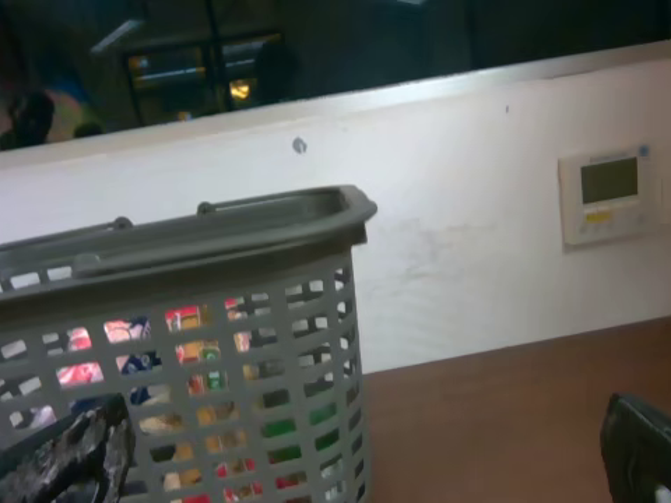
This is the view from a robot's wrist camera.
<question>What's the actual width across the wall thermostat in cm?</question>
<answer>Close to 13.4 centimeters.</answer>
